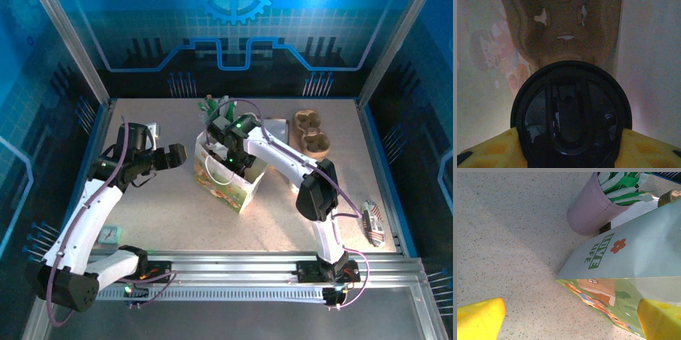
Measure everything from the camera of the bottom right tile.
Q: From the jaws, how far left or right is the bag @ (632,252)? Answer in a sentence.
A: The left/right displacement of the bag @ (632,252) relative to the tool tip is 6.2 cm to the right.
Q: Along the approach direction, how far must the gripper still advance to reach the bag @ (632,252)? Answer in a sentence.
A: Only counting the approach direction, the bag @ (632,252) is forward of the fingertip plane by 5.9 cm.
